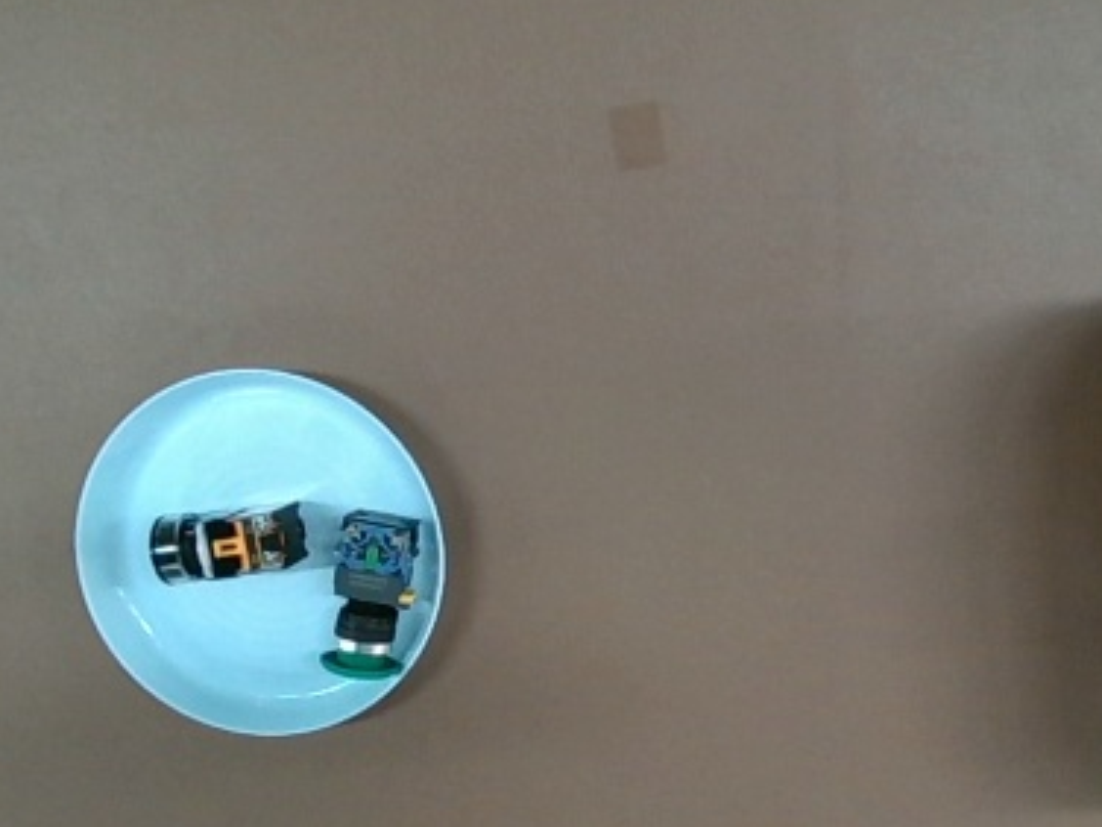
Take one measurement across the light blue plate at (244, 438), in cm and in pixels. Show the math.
Physical size ≈ 18.3 cm
Edge pixels: (259, 370), (259, 734)
Size in the image = 734 - 370 = 364 px
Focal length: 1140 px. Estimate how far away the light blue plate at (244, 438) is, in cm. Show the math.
Distance = focal length · physical size / size in the image = 1140 · 18.3 / 364 = 57.3 cm
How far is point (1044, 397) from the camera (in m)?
0.544
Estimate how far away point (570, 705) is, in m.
0.580
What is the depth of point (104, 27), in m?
0.537
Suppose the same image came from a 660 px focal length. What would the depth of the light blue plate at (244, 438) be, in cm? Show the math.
Distance = focal length · physical size / size in the image = 660 · 18.3 / 364 = 33.2 cm
